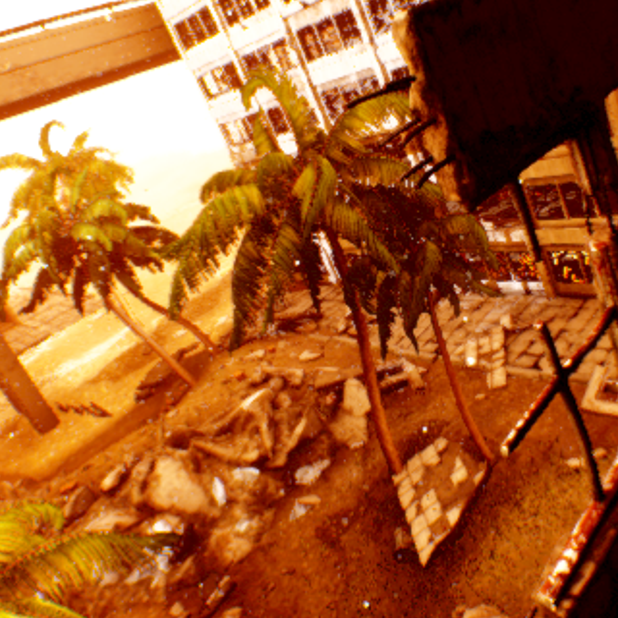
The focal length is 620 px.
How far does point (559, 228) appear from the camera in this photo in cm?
2351

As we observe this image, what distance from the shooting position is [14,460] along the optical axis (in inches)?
1543

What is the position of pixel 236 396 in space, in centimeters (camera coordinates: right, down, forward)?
(-282, 357, 2761)

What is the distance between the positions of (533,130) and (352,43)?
29.1 meters

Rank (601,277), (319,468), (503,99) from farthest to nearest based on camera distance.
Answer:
(319,468) > (601,277) > (503,99)

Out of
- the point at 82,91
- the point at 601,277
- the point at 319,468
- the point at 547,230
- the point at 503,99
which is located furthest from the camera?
the point at 82,91

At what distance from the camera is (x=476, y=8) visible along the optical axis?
208 centimetres

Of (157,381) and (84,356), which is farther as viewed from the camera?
(84,356)

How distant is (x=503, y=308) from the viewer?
26.8 m

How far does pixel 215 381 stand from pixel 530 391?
52.3 ft

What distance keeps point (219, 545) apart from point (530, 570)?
10147 millimetres

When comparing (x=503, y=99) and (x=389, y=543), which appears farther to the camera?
(x=389, y=543)

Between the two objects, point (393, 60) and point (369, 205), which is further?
point (393, 60)

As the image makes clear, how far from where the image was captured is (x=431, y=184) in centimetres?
1534

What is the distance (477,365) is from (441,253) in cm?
993

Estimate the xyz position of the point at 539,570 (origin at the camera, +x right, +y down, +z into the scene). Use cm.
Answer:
(533, 593, 1414)

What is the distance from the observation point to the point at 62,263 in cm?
3345

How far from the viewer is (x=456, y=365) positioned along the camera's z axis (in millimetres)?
24766

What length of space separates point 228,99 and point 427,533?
27061mm

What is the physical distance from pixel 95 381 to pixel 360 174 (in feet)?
108

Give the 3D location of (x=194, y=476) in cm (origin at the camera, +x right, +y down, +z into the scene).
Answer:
(-374, 564, 2317)

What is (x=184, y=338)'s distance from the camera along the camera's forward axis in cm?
4490

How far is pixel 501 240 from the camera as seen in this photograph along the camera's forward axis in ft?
85.7
